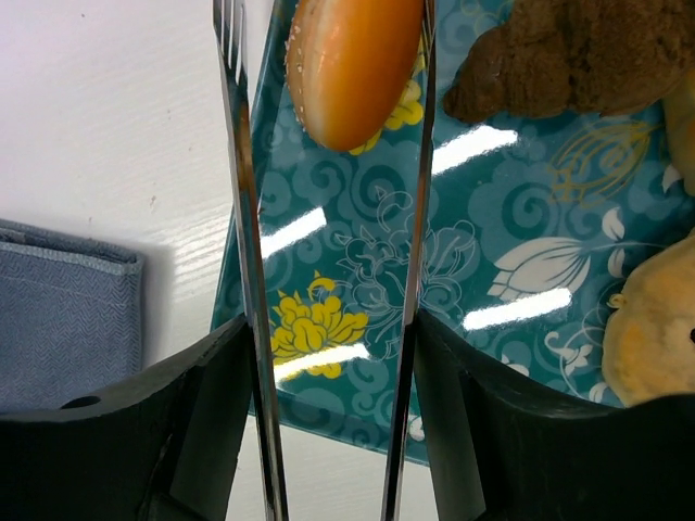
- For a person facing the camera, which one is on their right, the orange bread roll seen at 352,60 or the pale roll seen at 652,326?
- The orange bread roll
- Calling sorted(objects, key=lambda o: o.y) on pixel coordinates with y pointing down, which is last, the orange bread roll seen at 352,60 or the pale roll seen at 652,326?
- The pale roll
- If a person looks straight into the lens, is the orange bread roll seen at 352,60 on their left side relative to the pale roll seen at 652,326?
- No
